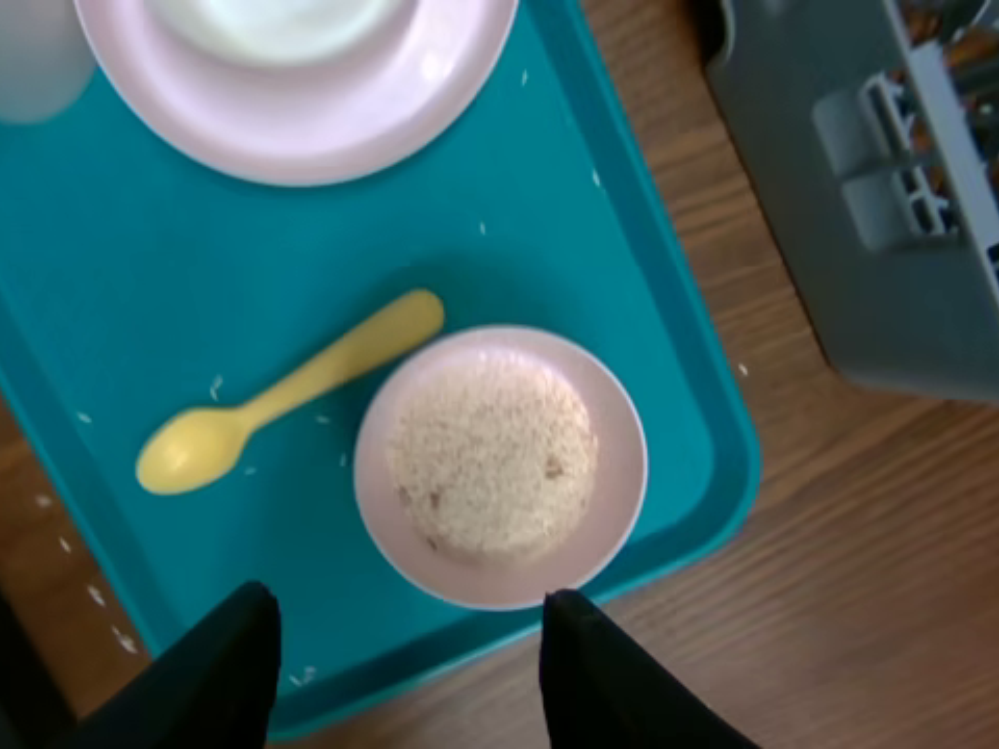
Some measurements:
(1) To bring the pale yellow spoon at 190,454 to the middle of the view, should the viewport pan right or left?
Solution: left
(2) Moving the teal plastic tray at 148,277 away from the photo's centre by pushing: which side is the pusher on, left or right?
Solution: right
